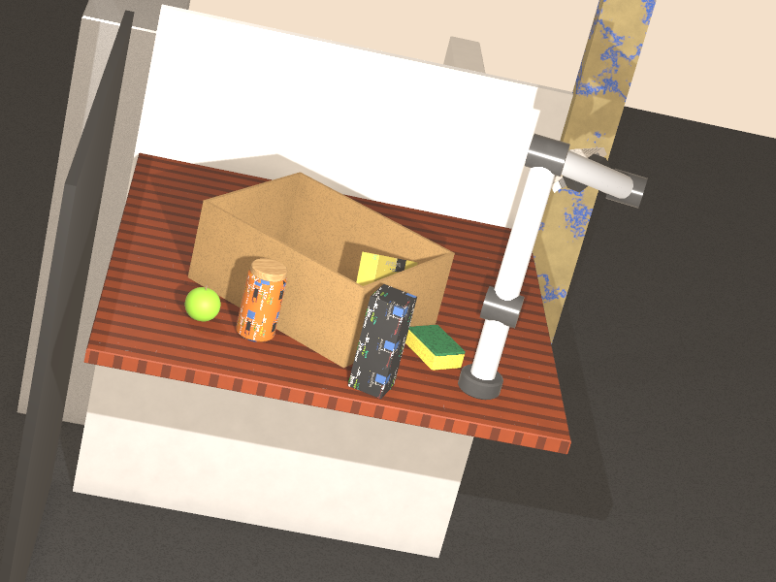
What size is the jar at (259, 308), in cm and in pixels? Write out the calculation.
True span ≈ 15.6 cm
Edge pixels: (253, 340), (271, 259)
Span in the image = √((271 − 253)² + (340 − 259)²) = 83 px
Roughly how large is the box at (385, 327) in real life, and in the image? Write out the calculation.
True span ≈ 20.1 cm
Edge pixels: (368, 393), (395, 289)
Span in the image = √((395 − 368)² + (393 − 289)²) = 107 px
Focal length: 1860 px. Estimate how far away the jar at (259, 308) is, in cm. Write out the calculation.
Distance from the camera = focal length × true span ÷ span in the image = 1860 × 15.6 ÷ 83 = 349.6 cm
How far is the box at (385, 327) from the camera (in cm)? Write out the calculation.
Distance from the camera = focal length × true span ÷ span in the image = 1860 × 20.1 ÷ 107 = 349.4 cm
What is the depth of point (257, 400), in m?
4.451
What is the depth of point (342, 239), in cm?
379.9
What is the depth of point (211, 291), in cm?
351.0
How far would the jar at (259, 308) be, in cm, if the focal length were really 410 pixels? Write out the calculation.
Distance from the camera = focal length × true span ÷ span in the image = 410 × 15.6 ÷ 83 = 77.1 cm
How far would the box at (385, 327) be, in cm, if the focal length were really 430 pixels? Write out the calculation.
Distance from the camera = focal length × true span ÷ span in the image = 430 × 20.1 ÷ 107 = 80.8 cm
